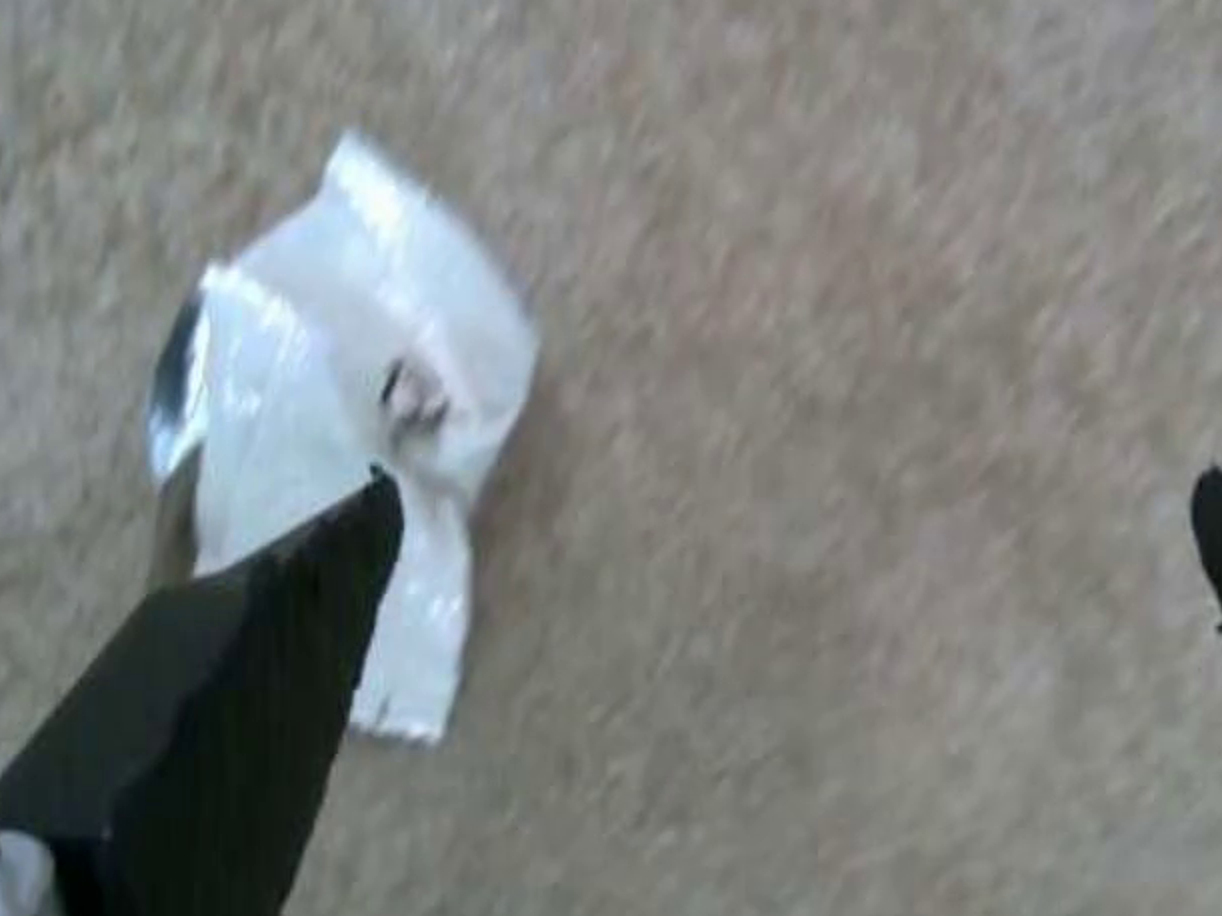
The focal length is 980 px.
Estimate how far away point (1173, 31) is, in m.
0.255
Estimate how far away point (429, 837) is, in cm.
16.8
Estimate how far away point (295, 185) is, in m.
0.202
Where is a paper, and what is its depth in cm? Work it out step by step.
Position in the image: (345, 393)
Endpoints: (153, 383), (493, 465)
Span in pixels = sqrt((493 - 153)^2 + (465 - 383)^2) = 350 px
Actual span ≈ 5.5 cm
Depth = focal length * actual span / span in pixels = 980 * 5.5 / 350 = 15.4 cm
